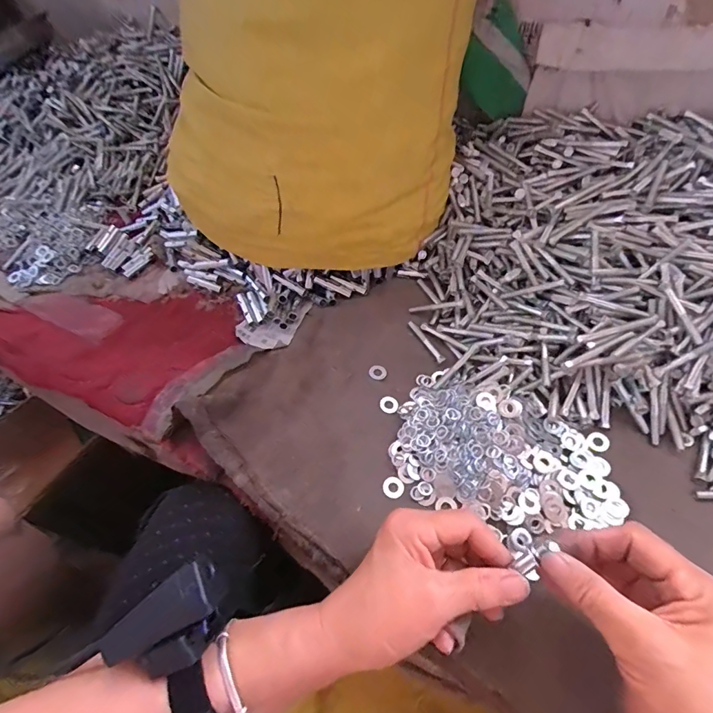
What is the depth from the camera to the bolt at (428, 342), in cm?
41.8
